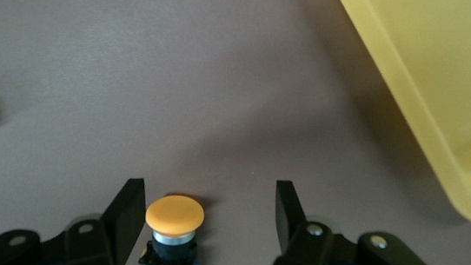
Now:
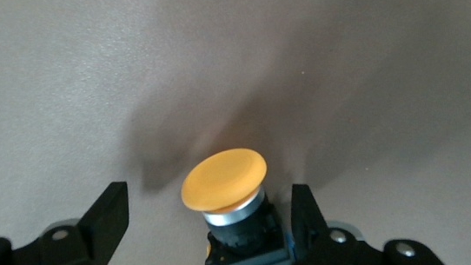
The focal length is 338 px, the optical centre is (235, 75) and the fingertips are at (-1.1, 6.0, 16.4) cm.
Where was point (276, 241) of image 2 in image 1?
out of view
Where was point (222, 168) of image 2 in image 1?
[176, 209]
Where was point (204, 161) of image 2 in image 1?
[168, 197]
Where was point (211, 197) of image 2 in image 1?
[164, 223]
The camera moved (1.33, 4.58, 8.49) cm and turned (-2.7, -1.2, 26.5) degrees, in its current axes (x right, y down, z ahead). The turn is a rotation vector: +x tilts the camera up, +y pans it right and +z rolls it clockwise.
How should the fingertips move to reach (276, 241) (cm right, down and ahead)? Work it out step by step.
Same point in image 1: out of view, so can't triangulate
Estimated depth ≈ 14.5 cm
Right of the camera = (x − centre x) × depth / focal length = (276 − 235) × 14.5 / 338 = 1.8 cm
Down from the camera = (y − centre y) × depth / focal length = (241 − 75) × 14.5 / 338 = 7.1 cm
From the fingertips = (right, down, depth) − fingertips = (1.8, 7.1, 14.5) − (-1.1, 6.0, 16.4) = (2.9, 1.1, -1.9) cm
Between the fingers? maybe
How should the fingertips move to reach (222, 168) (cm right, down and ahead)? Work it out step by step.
Same point in image 1: (176, 209)
Lens distortion: small
Without the rotation = (176, 209) rotated by (2.7, 1.2, -26.5) degrees = (245, 202)
Parallax in y = 202 − 168 = 34 px
Pixels from centre = 202 − 75 = 127 px
Depth = (focal length × move down − pixels from centre × move ahead) / parallax = (338 × 4.58 − 127 × 8.49) / 34 = (1548.04 − 1078.23) / 34 = 469.81 / 34 = 13.8 cm
Right of the camera = (x − centre x) × depth / focal length = (222 − 235) × 13.8 / 338 = -0.5 cm
Down from the camera = (y − centre y) × depth / focal length = (168 − 75) × 13.8 / 338 = 3.8 cm
From the fingertips = (right, down, depth) − fingertips = (-0.5, 3.8, 13.8) − (-1.1, 6.0, 16.4) = (0.6, -2.2, -2.6) cm
Between the fingers? no
